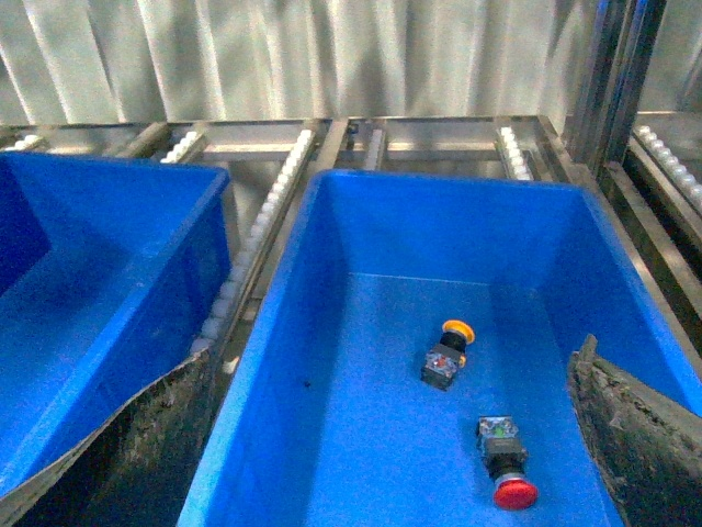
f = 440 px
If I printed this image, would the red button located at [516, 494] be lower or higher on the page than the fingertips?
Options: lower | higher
lower
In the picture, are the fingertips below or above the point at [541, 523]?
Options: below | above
above
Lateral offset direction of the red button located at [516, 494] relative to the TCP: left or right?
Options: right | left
right
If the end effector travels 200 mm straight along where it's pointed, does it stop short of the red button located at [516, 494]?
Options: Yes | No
No
